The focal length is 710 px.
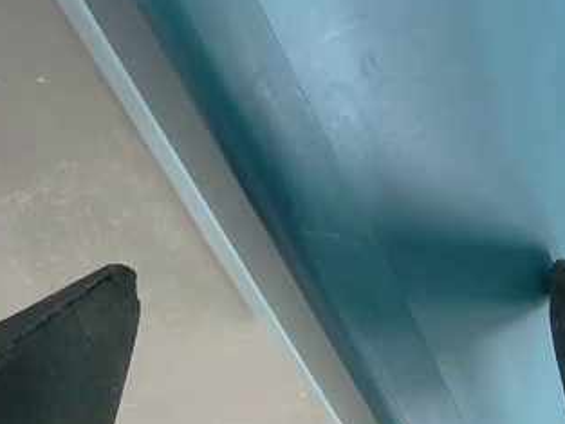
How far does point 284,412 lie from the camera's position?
32.8cm

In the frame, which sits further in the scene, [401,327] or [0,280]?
[0,280]

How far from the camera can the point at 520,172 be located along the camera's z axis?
13.7 cm

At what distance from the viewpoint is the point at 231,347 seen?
307mm

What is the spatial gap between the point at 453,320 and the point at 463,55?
2.03 inches

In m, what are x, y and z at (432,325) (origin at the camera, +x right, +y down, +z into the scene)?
(0.029, 0.022, 0.136)

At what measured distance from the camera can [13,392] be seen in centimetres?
9.9

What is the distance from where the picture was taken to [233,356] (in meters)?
0.309

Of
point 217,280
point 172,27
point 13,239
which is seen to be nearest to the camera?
point 172,27

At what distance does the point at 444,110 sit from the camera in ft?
0.414

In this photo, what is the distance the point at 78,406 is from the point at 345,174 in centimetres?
5.9

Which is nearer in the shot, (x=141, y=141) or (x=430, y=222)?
(x=430, y=222)

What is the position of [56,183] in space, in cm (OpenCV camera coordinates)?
(-8.1, -1.1, 26.1)

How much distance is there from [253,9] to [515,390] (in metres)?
0.098

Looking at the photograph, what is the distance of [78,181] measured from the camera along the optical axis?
264 mm

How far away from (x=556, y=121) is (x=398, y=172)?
38 mm

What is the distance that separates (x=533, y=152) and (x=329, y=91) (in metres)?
0.048

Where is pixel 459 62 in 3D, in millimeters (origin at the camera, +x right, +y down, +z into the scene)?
(32, -27, 125)

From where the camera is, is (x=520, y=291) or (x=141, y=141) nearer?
(x=520, y=291)

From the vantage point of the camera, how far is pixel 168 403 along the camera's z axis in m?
0.303

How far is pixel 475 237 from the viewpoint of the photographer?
0.136 metres

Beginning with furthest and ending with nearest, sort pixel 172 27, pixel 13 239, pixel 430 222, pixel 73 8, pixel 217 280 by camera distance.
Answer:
1. pixel 217 280
2. pixel 13 239
3. pixel 73 8
4. pixel 430 222
5. pixel 172 27
